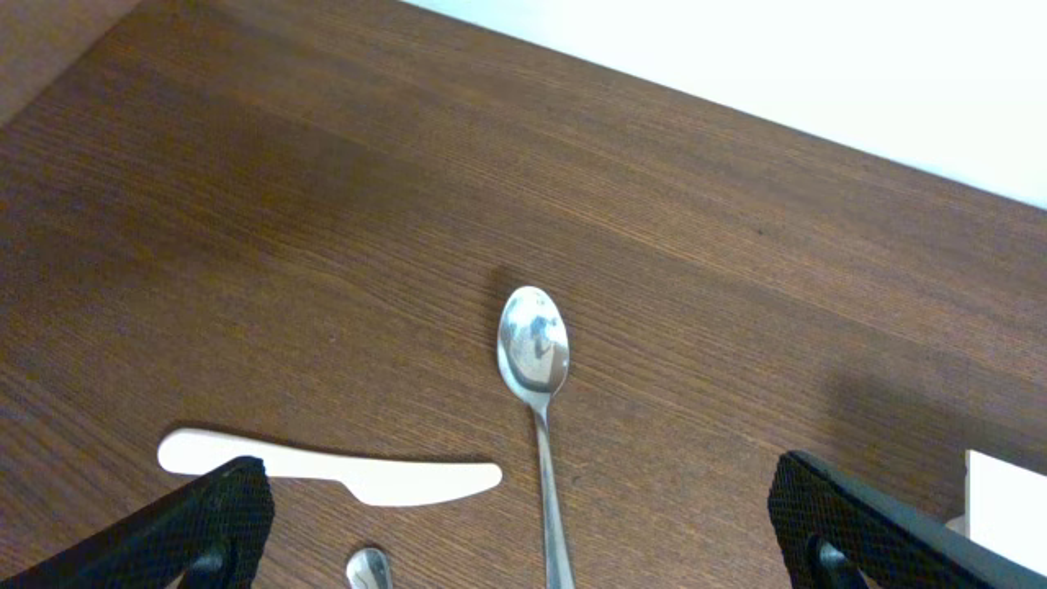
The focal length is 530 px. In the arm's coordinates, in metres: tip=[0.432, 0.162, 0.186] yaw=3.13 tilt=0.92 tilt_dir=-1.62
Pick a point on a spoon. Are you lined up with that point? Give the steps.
Spoon: at (532, 332)
Spot straight below the gripper: (501, 534)
Offset right in the image ≈ 0.014 m
Offset up in the image ≈ 0.102 m
Image right, in the arm's axes = (cos(yaw), sin(yaw)) = (cos(3.13), sin(3.13)) = (-1.000, 0.012)
Image up, in the arm's axes = (-sin(yaw), cos(yaw)) = (-0.012, -1.000)
Move = offset right · image right + offset up · image up = 0.014 · (-1.000, 0.012) + 0.102 · (-0.012, -1.000) = (-0.015, -0.102) m
Goal = tip + move = (0.432, 0.162) + (-0.015, -0.102) = (0.417, 0.060) m
Distance to move = √((-0.015)² + (-0.102)²) = 0.103 m
Lined up (within 0.02 m)? 0.103 ≥ 0.02, so no
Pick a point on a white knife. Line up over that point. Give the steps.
White knife: at (390, 483)
Spot straight below the gripper: (501, 534)
Offset right in the image ≈ -0.059 m
Offset up in the image ≈ 0.023 m
Image right, in the arm's axes = (cos(yaw), sin(yaw)) = (cos(3.13), sin(3.13)) = (-1.000, 0.012)
Image up, in the arm's axes = (-sin(yaw), cos(yaw)) = (-0.012, -1.000)
Move = offset right · image right + offset up · image up = -0.059 · (-1.000, 0.012) + 0.023 · (-0.012, -1.000) = (0.059, -0.024) m
Goal = tip + move = (0.432, 0.162) + (0.059, -0.024) = (0.491, 0.138) m
Distance to move = √(0.059² + (-0.024)²) = 0.064 m
Lined up before the move (within 0.02 m)? 0.064 ≥ 0.02, so no
